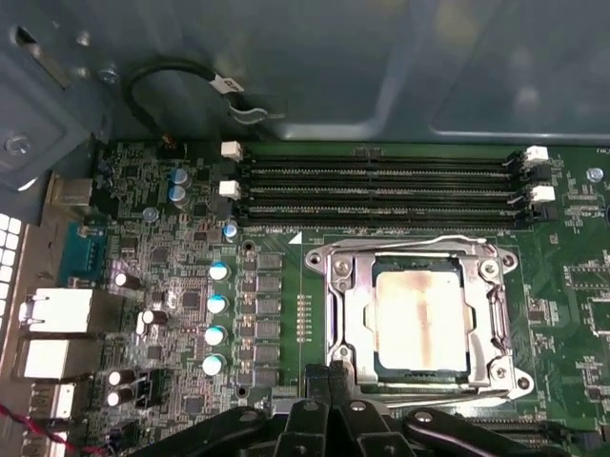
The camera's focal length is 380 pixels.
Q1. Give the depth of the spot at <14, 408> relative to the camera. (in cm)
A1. Estimated at 14.3 cm.

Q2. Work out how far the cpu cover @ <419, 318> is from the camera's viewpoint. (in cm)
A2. Close to 16.8 cm.

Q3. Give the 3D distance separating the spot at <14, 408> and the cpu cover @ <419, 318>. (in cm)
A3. About 16.6 cm.

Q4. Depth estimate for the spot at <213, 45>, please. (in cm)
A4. About 13.8 cm.

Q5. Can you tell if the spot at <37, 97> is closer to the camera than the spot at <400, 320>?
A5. Yes

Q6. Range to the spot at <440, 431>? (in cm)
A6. Close to 10.0 cm.

